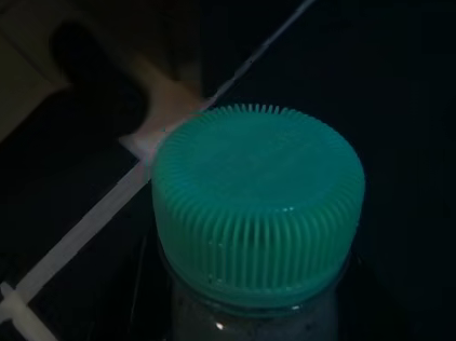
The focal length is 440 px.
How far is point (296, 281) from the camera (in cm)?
6.5
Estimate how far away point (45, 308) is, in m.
0.497
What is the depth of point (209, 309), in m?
0.068
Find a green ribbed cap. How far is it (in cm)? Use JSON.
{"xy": [258, 185], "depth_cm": 6.7}
